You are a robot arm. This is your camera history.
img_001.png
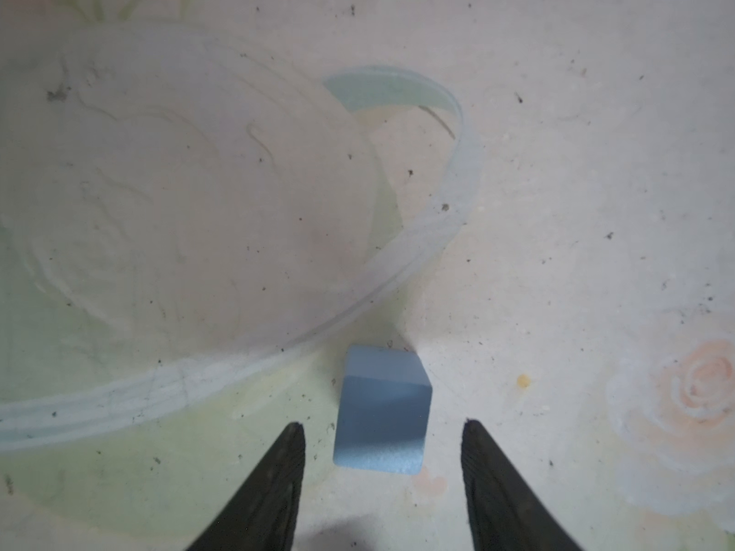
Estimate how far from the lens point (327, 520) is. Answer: Along the camera's viewing axis, point (327, 520) is 13.9cm out.
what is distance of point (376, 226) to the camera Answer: From the viewpoint of this photo, point (376, 226) is 12.7cm away.
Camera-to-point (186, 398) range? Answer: Along the camera's viewing axis, point (186, 398) is 13.4cm out.
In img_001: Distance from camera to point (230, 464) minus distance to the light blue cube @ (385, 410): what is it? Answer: Compared with the light blue cube @ (385, 410), point (230, 464) is farther from the lens by 3.4cm.
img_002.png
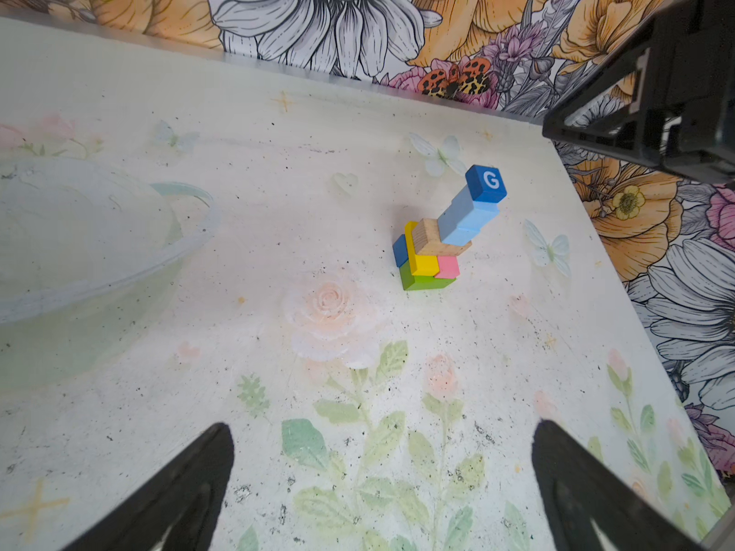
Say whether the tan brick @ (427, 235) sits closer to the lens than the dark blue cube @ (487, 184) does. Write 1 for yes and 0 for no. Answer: 0
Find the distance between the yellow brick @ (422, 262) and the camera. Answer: From the lens, the yellow brick @ (422, 262) is about 35.0cm away.
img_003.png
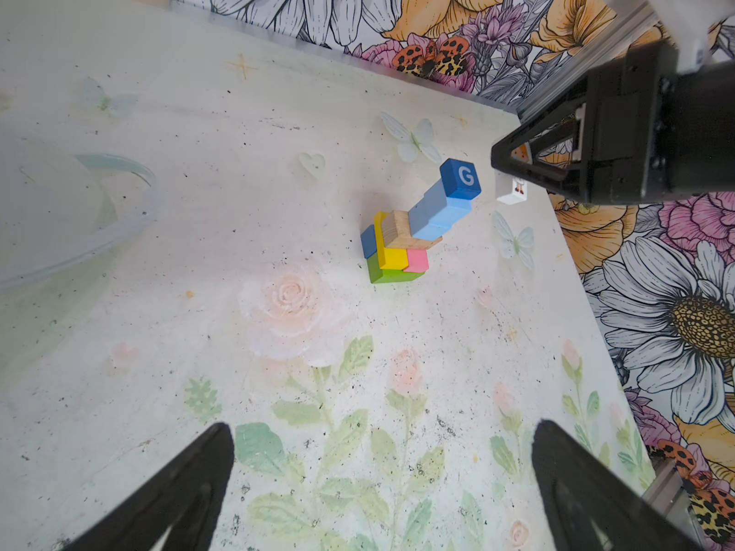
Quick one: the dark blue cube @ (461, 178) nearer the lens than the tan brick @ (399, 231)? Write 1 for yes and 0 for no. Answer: 1
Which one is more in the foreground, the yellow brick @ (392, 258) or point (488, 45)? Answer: Of the yellow brick @ (392, 258) and point (488, 45), nearest the camera position is the yellow brick @ (392, 258).
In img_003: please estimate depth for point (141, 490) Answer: The depth of point (141, 490) is 7.1cm.
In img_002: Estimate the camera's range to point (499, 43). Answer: Relative to the camera, point (499, 43) sits at a depth of 51.2cm.
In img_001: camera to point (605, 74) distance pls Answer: As far as I can tell, point (605, 74) is 12.0cm from the camera.
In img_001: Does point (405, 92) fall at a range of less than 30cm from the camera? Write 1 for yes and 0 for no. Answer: 1
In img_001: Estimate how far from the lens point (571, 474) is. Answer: Point (571, 474) has a depth from the camera of 13.8cm.
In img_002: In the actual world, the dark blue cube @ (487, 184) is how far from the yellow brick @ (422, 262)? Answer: From the dark blue cube @ (487, 184) to the yellow brick @ (422, 262) it is 10.8cm.
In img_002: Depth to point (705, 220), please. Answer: The depth at point (705, 220) is 50.1cm.
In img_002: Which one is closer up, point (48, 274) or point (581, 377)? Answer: The nearer to the camera, of point (48, 274) and point (581, 377), is point (48, 274).
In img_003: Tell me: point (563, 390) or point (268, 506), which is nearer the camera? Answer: Between point (563, 390) and point (268, 506), the one that comes first in depth is point (268, 506).
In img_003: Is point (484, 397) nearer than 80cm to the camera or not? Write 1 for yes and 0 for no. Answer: 1
